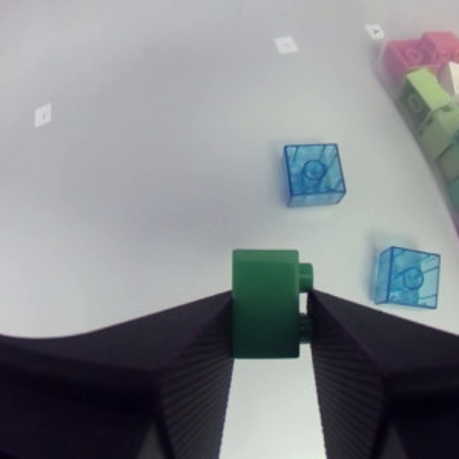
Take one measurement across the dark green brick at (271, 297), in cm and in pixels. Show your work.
Physical size ~ 3.3 cm
Edge pixels: (271, 249), (271, 358)
Size in the image = 358 - 249 = 109 px
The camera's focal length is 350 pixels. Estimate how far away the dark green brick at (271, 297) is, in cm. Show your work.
Distance = focal length * physical size / size in the image = 350 * 3.3 / 109 = 10.6 cm
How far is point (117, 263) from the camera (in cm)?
18.9
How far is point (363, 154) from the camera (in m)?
0.225
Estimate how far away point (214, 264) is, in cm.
19.4
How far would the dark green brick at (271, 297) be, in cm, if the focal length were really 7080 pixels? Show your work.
Distance = focal length * physical size / size in the image = 7080 * 3.3 / 109 = 214.3 cm
